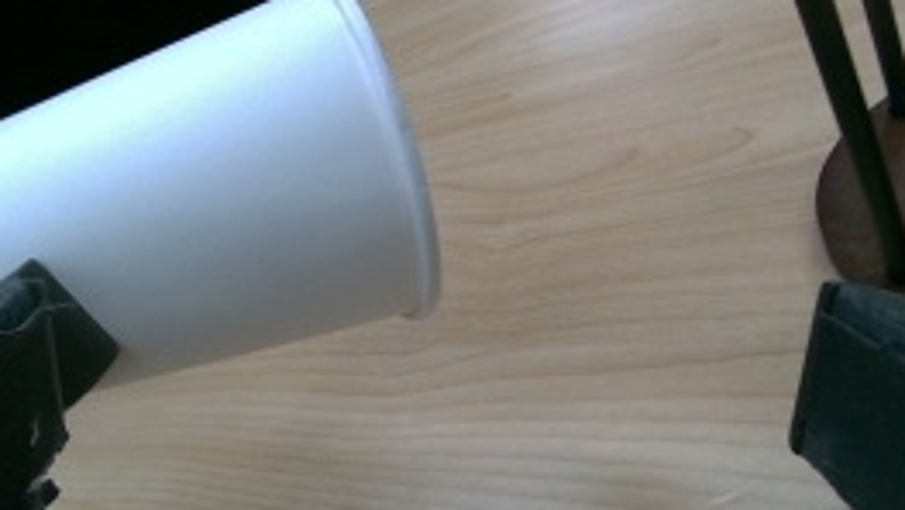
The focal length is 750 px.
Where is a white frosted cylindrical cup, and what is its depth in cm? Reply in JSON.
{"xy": [204, 184], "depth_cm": 12.8}
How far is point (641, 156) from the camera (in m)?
0.29
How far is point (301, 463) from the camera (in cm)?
28.6
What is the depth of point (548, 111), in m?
0.35
